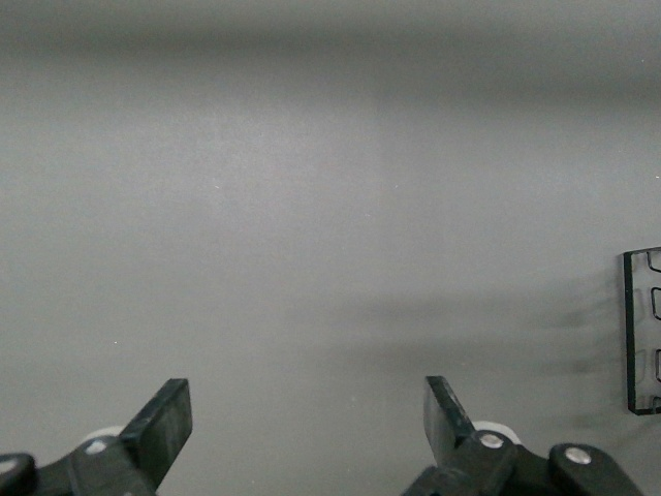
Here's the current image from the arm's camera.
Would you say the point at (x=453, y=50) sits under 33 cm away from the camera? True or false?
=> false
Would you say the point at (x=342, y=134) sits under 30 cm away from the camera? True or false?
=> false
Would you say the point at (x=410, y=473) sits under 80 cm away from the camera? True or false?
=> true
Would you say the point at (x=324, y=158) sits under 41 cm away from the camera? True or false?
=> false
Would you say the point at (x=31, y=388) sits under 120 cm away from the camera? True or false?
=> true
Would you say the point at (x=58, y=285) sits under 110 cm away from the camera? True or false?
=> true
